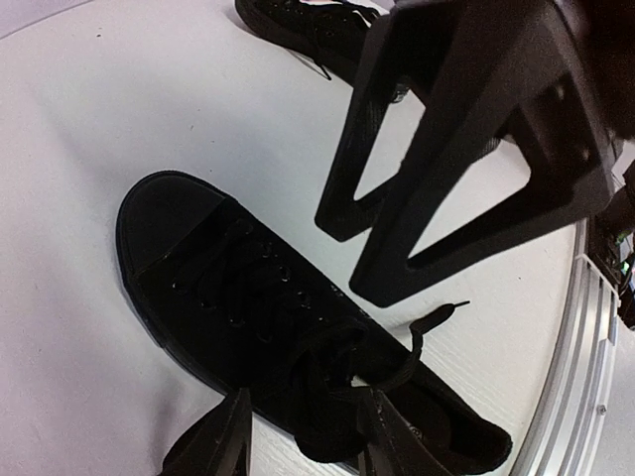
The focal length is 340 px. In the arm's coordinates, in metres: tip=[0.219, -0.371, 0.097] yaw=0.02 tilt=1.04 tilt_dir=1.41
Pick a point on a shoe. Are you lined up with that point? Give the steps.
Shoe: pixel (225, 297)
Going straight down, the gripper lands at: (271, 409)
Error right in the picture ≈ -0.027 m
Error up in the picture ≈ 0.052 m
Picture right, in the arm's axes = (cos(yaw), sin(yaw)) = (cos(0.02), sin(0.02)) = (1.000, 0.020)
Picture up, in the arm's axes = (-sin(yaw), cos(yaw)) = (-0.020, 1.000)
Move = error right × picture right + error up × picture up = -0.027 × (1.000, 0.020) + 0.052 × (-0.020, 1.000) = (-0.028, 0.051) m
New position = tip + move = (0.219, -0.371) + (-0.028, 0.051) = (0.191, -0.320) m
Length of the move = √((-0.028)² + 0.051²) = 0.058 m
Lined up (within 0.02 m)? 0.058 ≥ 0.02, so no
